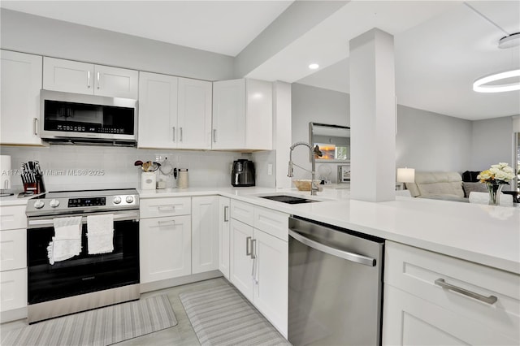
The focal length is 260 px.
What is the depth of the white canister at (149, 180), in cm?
271.1
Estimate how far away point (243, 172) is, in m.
3.123
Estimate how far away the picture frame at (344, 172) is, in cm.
417.6
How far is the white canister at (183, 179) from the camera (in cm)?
295.9
